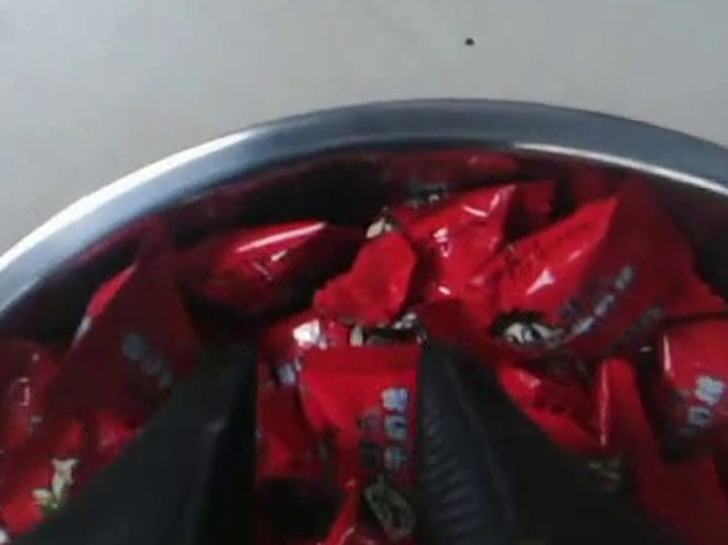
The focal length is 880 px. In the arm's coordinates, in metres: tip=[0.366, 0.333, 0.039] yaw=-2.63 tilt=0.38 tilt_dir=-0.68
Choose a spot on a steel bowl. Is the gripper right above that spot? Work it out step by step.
Steel bowl: at (321, 162)
Where the gripper would land: (362, 354)
Gap right in the image ≈ -0.006 m
Gap up in the image ≈ 0.032 m
Image right, in the arm's axes = (cos(yaw), sin(yaw)) = (cos(-2.63), sin(-2.63)) = (-0.872, -0.490)
Image up, in the arm's axes = (-sin(yaw), cos(yaw)) = (0.490, -0.872)
Move = gap right × image right + gap up × image up = -0.006 × (-0.872, -0.490) + 0.032 × (0.490, -0.872) = (0.021, -0.025) m
Target = tip + move = (0.366, 0.333) + (0.021, -0.025) = (0.387, 0.308) m
Length of the move = √(0.021² + (-0.025)²) = 0.033 m
Lined up (within 0.02 m)? 0.033 ≥ 0.02, so no
